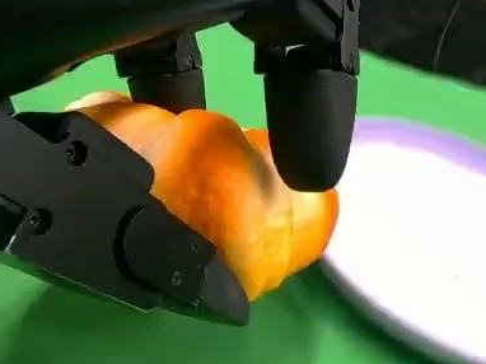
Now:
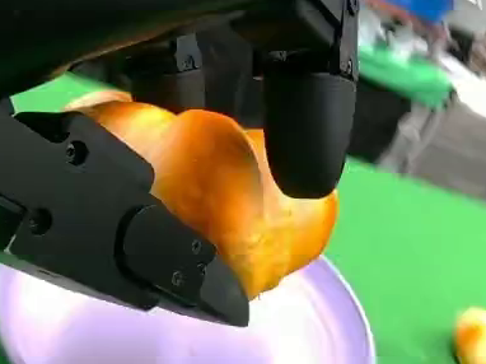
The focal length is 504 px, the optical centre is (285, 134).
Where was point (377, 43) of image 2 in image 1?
out of view
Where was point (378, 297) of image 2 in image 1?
out of view
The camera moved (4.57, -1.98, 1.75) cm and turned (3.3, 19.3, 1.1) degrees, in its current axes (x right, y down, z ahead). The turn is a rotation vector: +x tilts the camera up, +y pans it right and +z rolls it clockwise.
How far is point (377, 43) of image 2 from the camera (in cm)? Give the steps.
Match in image 1: out of view, so can't triangulate
Estimated depth ≈ 109.9 cm
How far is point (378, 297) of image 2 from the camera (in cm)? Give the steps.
Match in image 1: out of view, so can't triangulate
Estimated depth ≈ 36.8 cm
